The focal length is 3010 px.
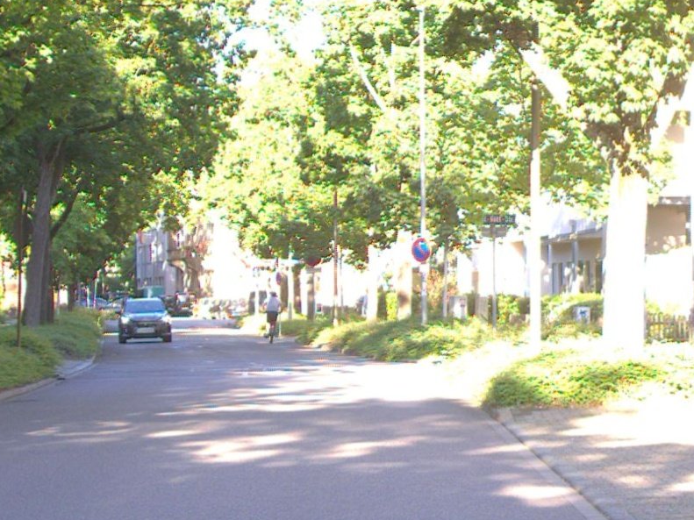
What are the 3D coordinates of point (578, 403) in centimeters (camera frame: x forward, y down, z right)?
(3624, 173, 280)

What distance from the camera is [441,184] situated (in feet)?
250

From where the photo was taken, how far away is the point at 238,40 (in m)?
78.8

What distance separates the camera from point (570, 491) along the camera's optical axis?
23556 millimetres

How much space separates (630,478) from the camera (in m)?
24.7

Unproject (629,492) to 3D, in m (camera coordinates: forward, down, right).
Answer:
(23.30, 1.79, 2.20)

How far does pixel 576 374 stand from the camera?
36.9 meters

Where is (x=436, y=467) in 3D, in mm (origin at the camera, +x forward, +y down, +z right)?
(26277, 1808, 787)

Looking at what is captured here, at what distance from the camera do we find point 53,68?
42.8 m

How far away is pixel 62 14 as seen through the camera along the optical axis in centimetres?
4487

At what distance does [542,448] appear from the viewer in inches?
1156

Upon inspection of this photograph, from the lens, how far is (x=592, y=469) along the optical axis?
2599 cm
